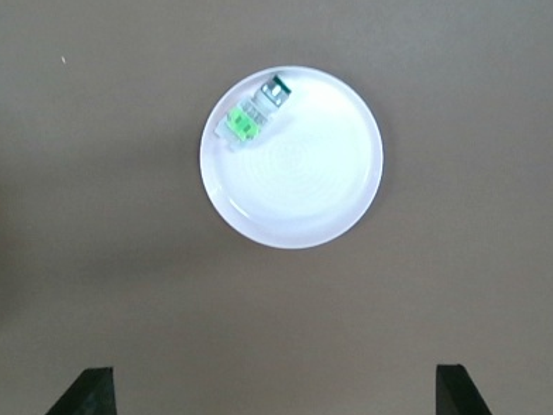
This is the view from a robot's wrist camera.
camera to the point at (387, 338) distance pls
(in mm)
Around 607 millimetres
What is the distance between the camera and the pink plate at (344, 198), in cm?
Around 56.9 centimetres
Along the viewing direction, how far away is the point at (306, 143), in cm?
Around 55.9 centimetres
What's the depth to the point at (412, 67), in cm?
Around 53.7 centimetres
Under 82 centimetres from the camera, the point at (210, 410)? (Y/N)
Y
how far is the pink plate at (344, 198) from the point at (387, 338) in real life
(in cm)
Around 16.7 centimetres
